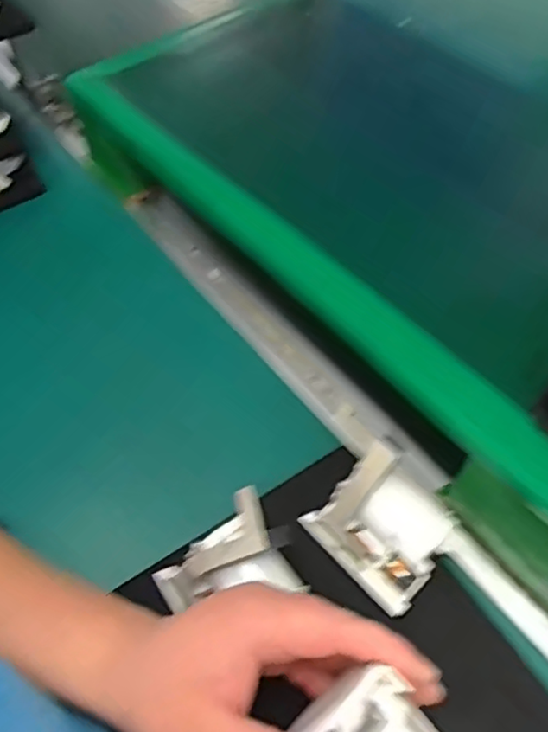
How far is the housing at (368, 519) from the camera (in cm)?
37.7
